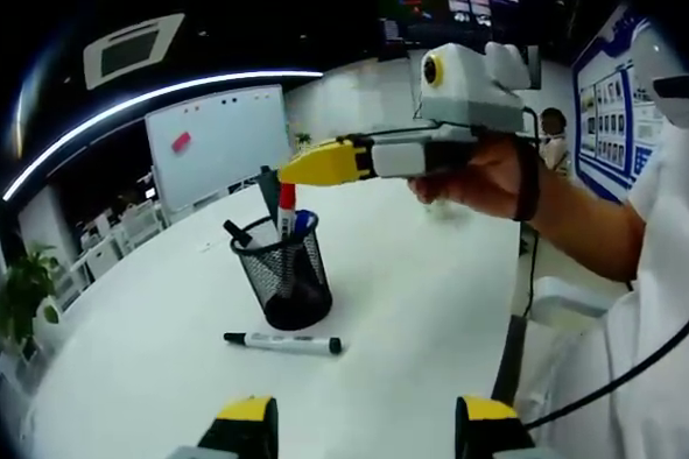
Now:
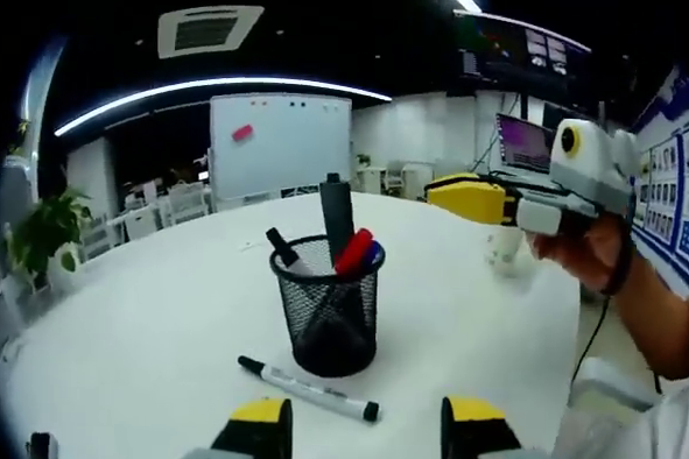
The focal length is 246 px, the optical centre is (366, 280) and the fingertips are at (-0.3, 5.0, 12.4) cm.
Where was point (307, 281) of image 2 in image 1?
[262, 253]
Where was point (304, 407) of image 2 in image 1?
[281, 357]
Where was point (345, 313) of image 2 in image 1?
[299, 274]
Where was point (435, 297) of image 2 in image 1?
[376, 251]
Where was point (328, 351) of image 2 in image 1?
[292, 307]
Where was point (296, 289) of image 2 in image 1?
[256, 263]
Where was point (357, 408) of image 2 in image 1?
[322, 345]
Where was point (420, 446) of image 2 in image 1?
[381, 371]
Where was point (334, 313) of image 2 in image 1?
[290, 276]
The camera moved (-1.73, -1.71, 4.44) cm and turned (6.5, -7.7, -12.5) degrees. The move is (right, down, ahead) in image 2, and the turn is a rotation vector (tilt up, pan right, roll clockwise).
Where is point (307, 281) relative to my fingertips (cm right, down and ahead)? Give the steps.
Same point in image 1: (262, 253)
Lens distortion: too large to triangulate
Depth by eye ≈ 15.1 cm
Right of the camera = (x - centre x) · depth / focal length = (307 - 366) · 15.1 / 246 = -3.6 cm
Down from the camera = (y - centre y) · depth / focal length = (281 - 280) · 15.1 / 246 = 0.1 cm
From the fingertips = (right, down, depth) - fingertips = (-3.6, 0.1, 15.1) - (-0.3, 5.0, 12.4) = (-3.3, -4.9, 2.7) cm
Between the fingers? no
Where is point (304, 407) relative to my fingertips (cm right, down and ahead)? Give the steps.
Same point in image 1: (281, 357)
Lens distortion: too large to triangulate
Depth by eye ≈ 16.9 cm
Right of the camera ≈ -4.8 cm
Down from the camera ≈ 9.8 cm
From the fingertips = (right, down, depth) - fingertips = (-4.8, 9.8, 16.9) - (-0.3, 5.0, 12.4) = (-4.5, 4.8, 4.5) cm
Between the fingers? no
